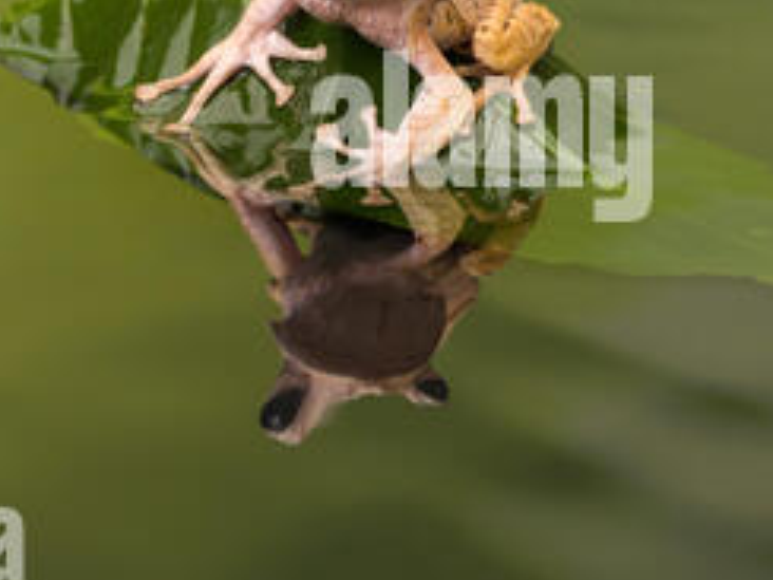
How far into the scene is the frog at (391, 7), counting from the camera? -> 388 millimeters
